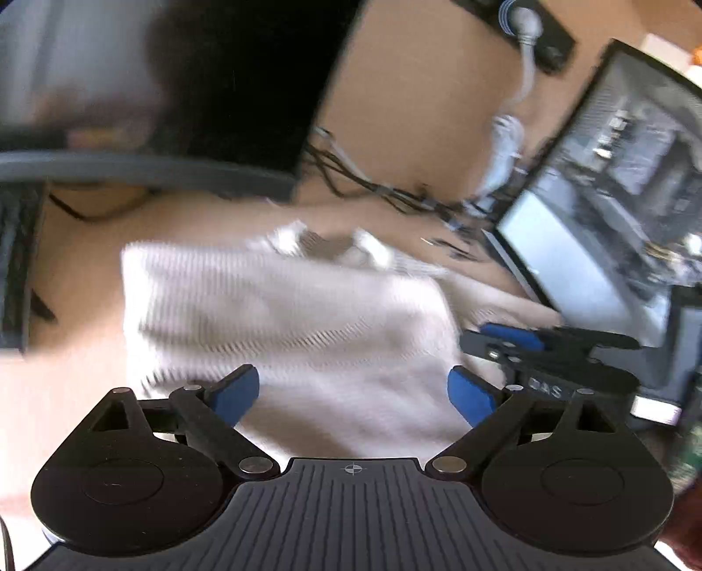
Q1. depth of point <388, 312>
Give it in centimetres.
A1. 24.7 centimetres

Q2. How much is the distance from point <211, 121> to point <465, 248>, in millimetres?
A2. 382 millimetres

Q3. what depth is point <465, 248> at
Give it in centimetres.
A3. 44.6 centimetres

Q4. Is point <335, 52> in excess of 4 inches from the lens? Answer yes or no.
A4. Yes

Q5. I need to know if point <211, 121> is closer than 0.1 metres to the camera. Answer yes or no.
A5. No

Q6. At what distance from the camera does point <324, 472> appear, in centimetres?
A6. 6.0 centimetres

